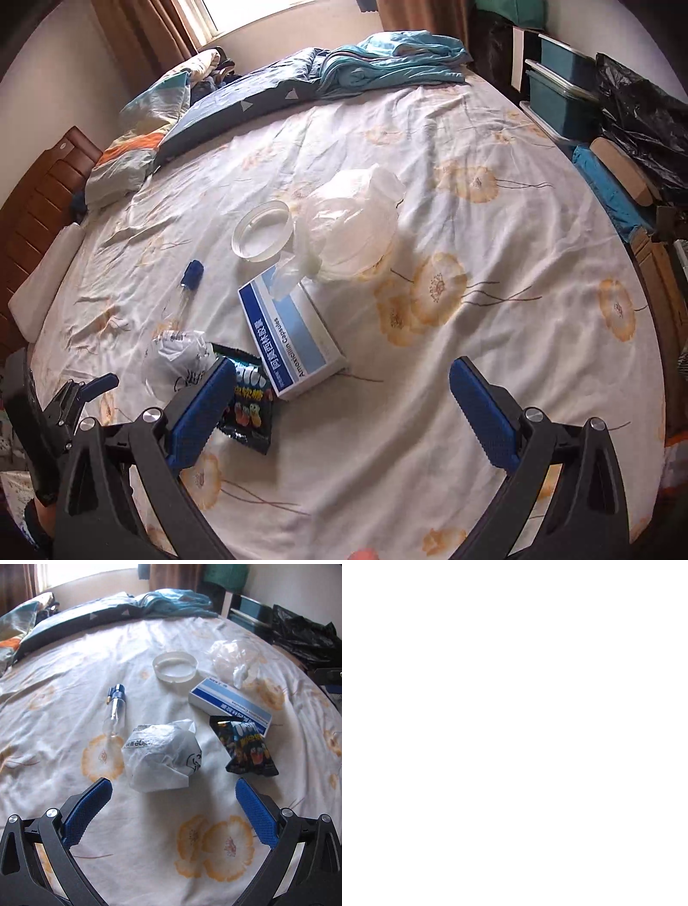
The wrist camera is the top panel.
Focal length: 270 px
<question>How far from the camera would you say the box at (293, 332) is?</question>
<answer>about 23.5 centimeters</answer>
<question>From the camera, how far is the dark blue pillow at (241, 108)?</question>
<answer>about 61.7 centimeters</answer>
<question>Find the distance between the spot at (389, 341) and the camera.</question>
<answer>about 22.9 centimeters</answer>
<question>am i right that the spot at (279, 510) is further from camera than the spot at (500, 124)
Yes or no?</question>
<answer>no</answer>
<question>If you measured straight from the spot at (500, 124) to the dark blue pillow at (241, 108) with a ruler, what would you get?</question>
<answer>about 68.3 centimeters</answer>
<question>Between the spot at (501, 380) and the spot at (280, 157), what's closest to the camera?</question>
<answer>the spot at (501, 380)</answer>
